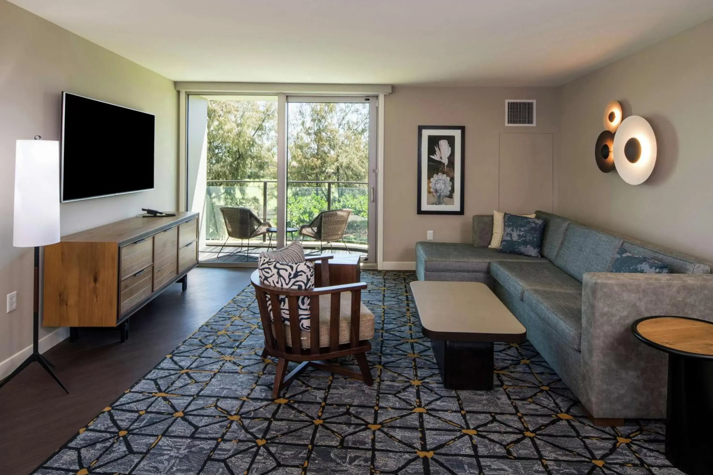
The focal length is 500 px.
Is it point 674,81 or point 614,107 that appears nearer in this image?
point 674,81

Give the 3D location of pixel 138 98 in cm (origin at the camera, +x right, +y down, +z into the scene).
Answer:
(-232, -148, 532)

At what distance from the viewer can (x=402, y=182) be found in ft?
21.5

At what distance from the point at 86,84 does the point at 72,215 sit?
1146 millimetres

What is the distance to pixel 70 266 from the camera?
3.61 meters

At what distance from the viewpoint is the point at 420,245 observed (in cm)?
594

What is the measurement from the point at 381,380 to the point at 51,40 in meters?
3.46

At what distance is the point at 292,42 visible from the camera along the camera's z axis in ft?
14.0

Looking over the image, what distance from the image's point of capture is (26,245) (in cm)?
289

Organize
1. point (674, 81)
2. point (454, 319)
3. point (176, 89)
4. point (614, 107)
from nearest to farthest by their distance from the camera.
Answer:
point (454, 319) < point (674, 81) < point (614, 107) < point (176, 89)

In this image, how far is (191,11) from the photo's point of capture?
137 inches

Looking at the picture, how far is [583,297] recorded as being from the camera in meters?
2.72

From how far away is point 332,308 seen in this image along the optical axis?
2.93 m

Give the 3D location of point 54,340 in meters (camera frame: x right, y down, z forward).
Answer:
(-2.30, 0.79, 3.81)

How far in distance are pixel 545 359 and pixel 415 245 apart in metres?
3.15

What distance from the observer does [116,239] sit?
12.2 ft

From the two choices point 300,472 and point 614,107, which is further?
point 614,107

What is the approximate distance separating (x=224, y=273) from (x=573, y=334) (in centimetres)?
463

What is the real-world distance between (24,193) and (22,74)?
1065 millimetres

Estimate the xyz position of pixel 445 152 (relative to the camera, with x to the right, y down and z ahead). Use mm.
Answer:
(1150, -1097, 6473)

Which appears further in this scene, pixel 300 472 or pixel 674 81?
pixel 674 81

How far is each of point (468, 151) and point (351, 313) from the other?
13.2 feet

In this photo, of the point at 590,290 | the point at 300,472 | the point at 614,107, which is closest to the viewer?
the point at 300,472
